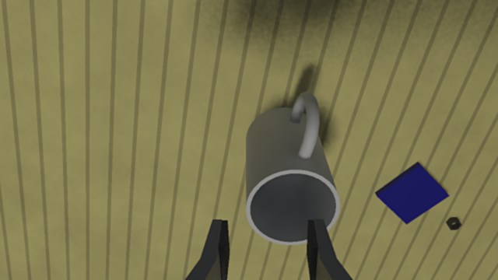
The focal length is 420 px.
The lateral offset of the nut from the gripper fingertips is 208mm to the right.
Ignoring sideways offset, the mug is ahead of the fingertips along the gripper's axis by 184mm.
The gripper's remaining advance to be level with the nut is 232mm.
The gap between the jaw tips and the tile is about 302mm.
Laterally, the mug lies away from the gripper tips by 24mm to the right.
